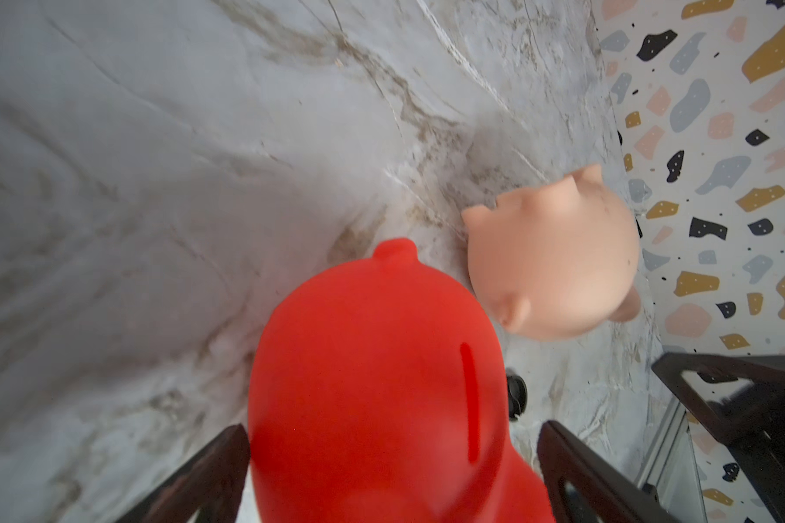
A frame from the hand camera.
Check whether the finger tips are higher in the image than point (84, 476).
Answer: Yes.
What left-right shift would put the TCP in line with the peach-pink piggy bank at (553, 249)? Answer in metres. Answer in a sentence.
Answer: To line the gripper up with the peach-pink piggy bank at (553, 249), it needs to move 0.089 m to the right.
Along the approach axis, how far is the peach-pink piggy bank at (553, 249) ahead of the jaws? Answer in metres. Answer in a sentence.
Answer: Ignoring sideways offset, the peach-pink piggy bank at (553, 249) is ahead of the fingertips along the gripper's pointing direction by 0.091 m.
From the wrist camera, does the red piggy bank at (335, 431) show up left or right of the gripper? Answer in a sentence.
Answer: Measured against the claw, the red piggy bank at (335, 431) lies left.
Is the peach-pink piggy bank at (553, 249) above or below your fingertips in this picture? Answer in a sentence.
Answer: The peach-pink piggy bank at (553, 249) appears above the fingertips in the picture.
